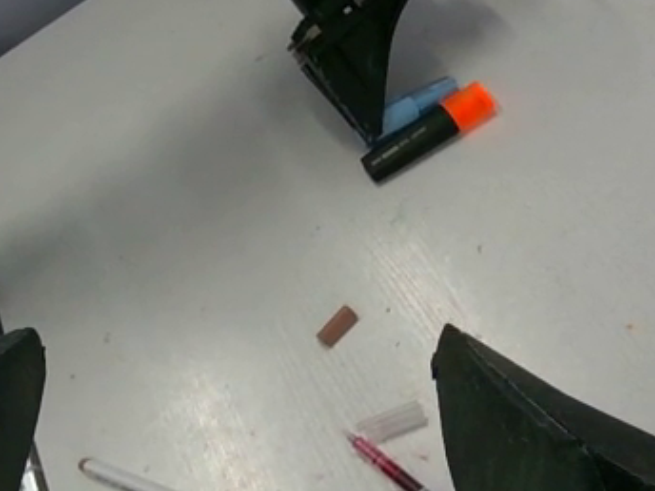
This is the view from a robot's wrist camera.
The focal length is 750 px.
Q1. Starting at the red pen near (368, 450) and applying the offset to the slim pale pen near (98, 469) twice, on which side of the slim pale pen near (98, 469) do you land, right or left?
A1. left

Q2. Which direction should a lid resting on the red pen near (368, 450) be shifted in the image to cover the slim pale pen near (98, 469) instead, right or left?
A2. left

